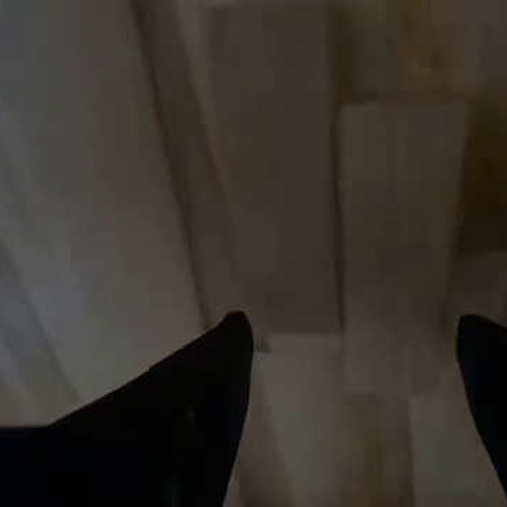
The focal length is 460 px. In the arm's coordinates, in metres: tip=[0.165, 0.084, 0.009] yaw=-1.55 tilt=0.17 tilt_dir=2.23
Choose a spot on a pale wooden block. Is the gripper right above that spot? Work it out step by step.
Pale wooden block: at (400, 241)
Where the gripper would land: (367, 298)
Offset right in the image ~ 0.007 m
Offset up in the image ~ 0.018 m
Image right, in the arm's axes = (cos(yaw), sin(yaw)) = (cos(-1.55), sin(-1.55)) = (0.021, -1.000)
Image up, in the arm's axes = (-sin(yaw), cos(yaw)) = (1.000, 0.021)
Move = offset right * image right + offset up * image up = 0.007 * (0.021, -1.000) + 0.018 * (1.000, 0.021) = (0.018, -0.007) m
Goal = tip + move = (0.165, 0.084) + (0.018, -0.007) = (0.183, 0.077) m
Length of the move = sqrt(0.018**2 + (-0.007)**2) = 0.019 m
Lined up (within 0.02 m)? 0.019 < 0.02, so yes
